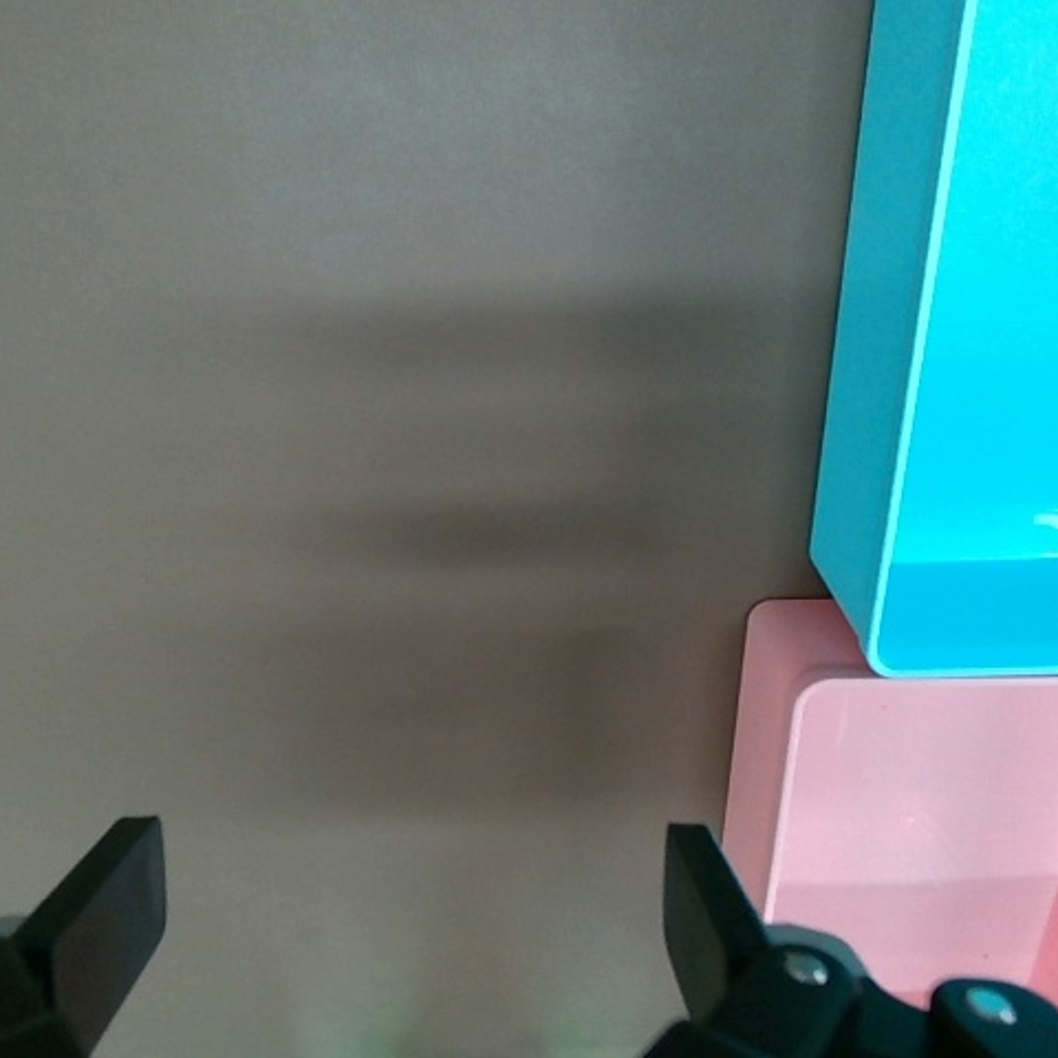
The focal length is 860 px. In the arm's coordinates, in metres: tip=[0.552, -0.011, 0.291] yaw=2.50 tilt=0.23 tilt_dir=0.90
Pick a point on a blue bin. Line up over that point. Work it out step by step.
Blue bin: pixel (995, 530)
Where the gripper would land: (455, 457)
Error right in the image ≈ 0.289 m
Error up in the image ≈ -0.044 m
Image right, in the arm's axes = (cos(yaw), sin(yaw)) = (cos(2.50), sin(2.50)) = (-0.801, 0.598)
Image up, in the arm's axes = (-sin(yaw), cos(yaw)) = (-0.598, -0.801)
Move = error right × image right + error up × image up = 0.289 × (-0.801, 0.598) + (-0.044) × (-0.598, -0.801) = (-0.205, 0.208) m
Goal = tip + move = (0.552, -0.011) + (-0.205, 0.208) = (0.347, 0.197) m
Length of the move = √((-0.205)² + 0.208²) = 0.292 m
Lined up before moving (within 0.02 m)? 0.292 ≥ 0.02, so no
